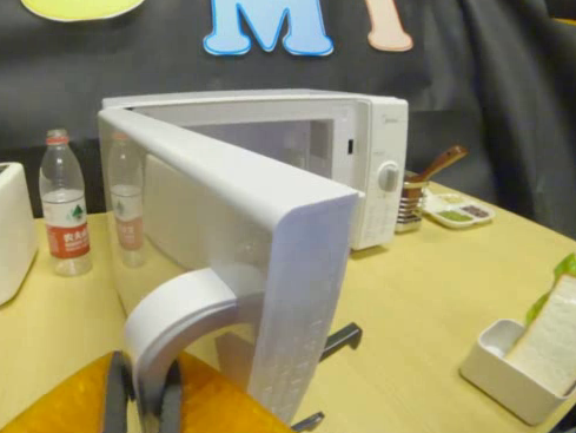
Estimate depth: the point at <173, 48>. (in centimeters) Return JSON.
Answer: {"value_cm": 73.0}
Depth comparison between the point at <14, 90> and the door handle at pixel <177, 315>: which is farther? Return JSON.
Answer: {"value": "point at <14, 90>"}
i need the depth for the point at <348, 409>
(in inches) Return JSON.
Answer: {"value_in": 12.6}
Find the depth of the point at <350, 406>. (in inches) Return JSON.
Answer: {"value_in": 12.8}
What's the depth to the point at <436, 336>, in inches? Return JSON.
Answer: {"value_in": 17.1}
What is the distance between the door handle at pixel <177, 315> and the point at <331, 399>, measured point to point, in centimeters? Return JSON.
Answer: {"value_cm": 28.5}
